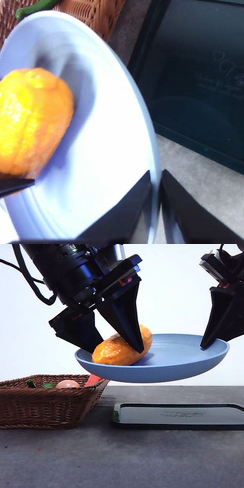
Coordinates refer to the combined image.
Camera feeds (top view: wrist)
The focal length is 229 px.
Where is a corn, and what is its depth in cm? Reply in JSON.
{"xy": [30, 122], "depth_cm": 14.0}
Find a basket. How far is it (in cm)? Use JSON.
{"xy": [91, 13], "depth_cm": 24.5}
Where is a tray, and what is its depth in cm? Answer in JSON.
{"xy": [234, 81], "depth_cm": 22.5}
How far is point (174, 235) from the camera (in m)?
0.08
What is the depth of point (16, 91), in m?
0.14
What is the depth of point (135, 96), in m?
0.10
